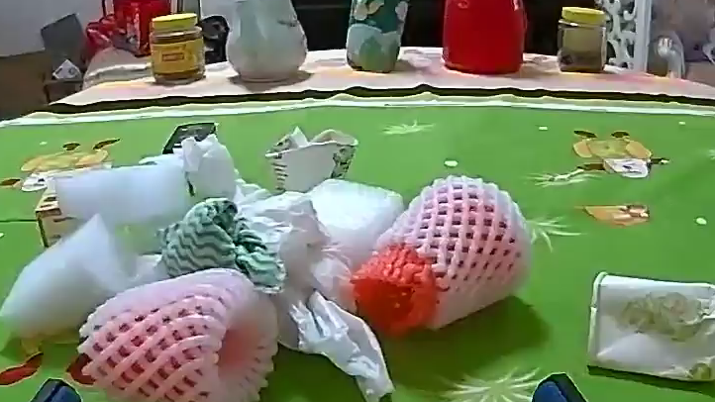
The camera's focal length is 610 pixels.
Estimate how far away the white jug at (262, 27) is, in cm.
93.8
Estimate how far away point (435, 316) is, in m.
0.318
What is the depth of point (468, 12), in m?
0.918
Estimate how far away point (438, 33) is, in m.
2.466
